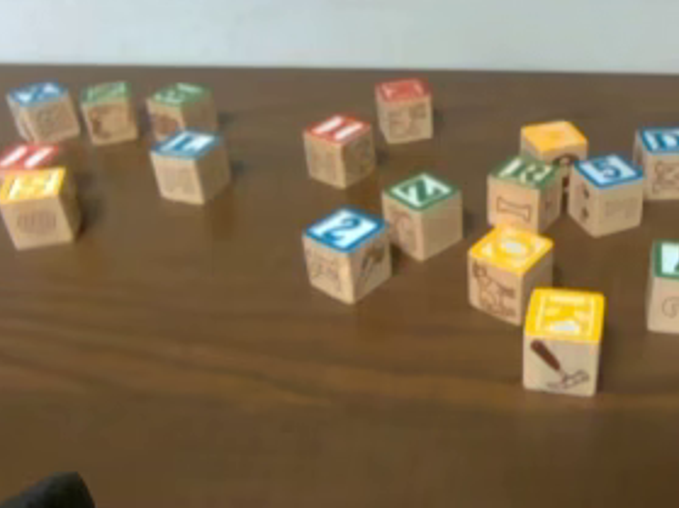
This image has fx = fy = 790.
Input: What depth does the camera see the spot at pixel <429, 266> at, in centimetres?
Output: The depth is 39.8 cm.
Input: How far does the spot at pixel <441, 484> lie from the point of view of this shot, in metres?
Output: Maybe 0.287 m.
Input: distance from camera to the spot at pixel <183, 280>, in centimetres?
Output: It's about 41.2 cm away.
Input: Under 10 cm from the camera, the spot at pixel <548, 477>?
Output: no
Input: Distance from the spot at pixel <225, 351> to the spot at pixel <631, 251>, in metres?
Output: That's roughly 0.204 m.
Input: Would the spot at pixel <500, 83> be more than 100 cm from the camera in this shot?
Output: no
